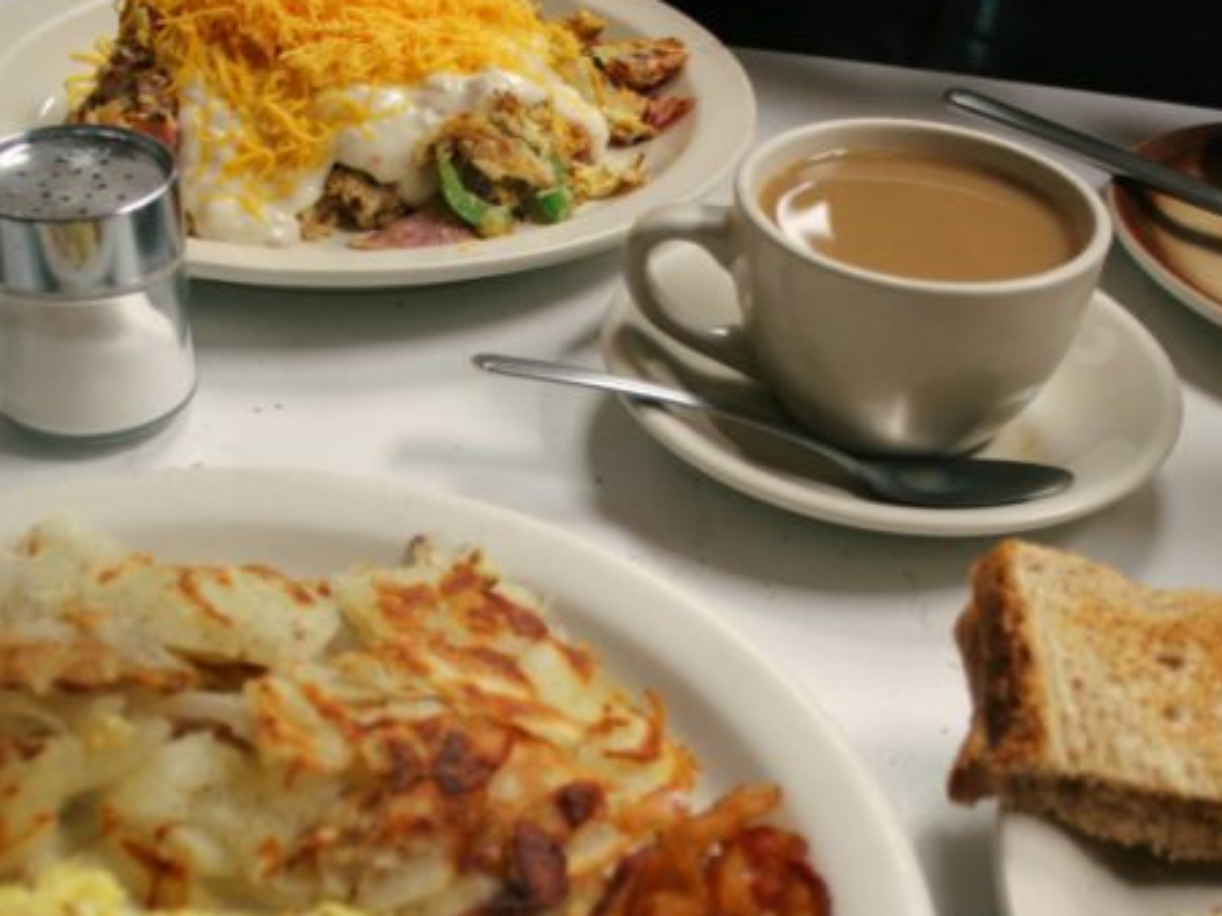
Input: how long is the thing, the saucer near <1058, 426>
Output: approximately 153 mm
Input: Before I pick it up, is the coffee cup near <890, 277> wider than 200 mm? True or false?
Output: false
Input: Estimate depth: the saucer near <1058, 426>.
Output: approximately 719 mm
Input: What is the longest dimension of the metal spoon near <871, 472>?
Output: approximately 154 mm
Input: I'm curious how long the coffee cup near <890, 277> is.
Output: approximately 122 mm
